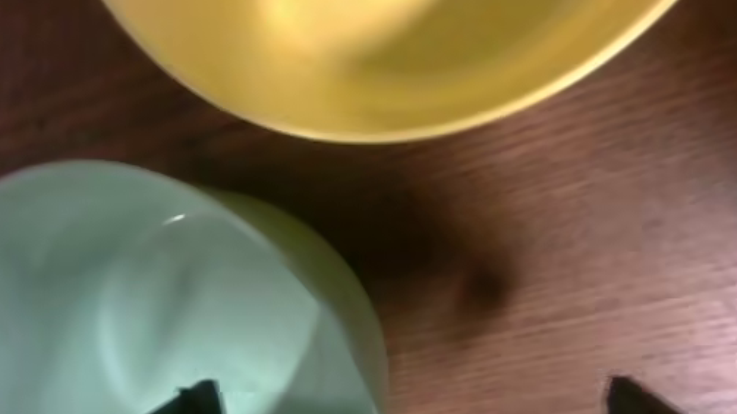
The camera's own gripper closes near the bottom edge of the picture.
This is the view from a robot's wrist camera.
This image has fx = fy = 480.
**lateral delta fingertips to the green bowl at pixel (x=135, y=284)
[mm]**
From here, 85 mm left.

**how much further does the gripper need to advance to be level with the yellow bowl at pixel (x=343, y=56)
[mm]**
About 57 mm, forward only.

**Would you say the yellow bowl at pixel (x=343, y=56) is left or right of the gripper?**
From what I can see, left.

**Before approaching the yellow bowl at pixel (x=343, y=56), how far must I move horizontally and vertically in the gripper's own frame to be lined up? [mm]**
Go 15 mm left and 62 mm up.

